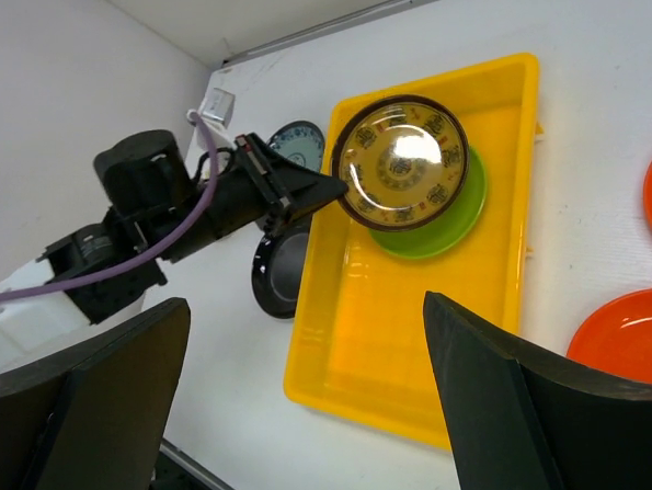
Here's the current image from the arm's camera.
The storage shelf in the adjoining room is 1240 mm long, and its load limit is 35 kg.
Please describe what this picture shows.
A black robotic gripper holds a patterned plate over a yellow tray containing a green plate, with other plates lying on the white surface around it.

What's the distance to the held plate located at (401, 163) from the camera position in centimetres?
~47.3 centimetres.

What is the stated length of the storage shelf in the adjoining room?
The storage shelf is stated to be 1240 mm long.

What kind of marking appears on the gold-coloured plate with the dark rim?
Dark ornamental motifs

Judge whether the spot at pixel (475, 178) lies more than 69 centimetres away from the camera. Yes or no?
No.

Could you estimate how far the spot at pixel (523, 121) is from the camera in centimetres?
~39.6 centimetres.

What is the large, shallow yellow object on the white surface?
A plastic tray

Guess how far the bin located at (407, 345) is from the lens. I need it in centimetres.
~46.9 centimetres.

